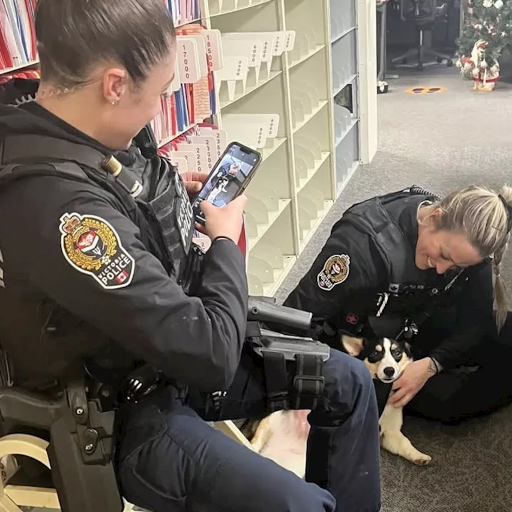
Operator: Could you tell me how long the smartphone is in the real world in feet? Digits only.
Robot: 0.6
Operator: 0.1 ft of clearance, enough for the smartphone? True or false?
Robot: False.
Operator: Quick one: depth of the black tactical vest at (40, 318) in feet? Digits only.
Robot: 5.5
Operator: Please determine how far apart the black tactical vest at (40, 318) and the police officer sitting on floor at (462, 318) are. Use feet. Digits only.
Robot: 3.6
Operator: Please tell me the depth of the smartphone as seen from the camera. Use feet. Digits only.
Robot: 6.6
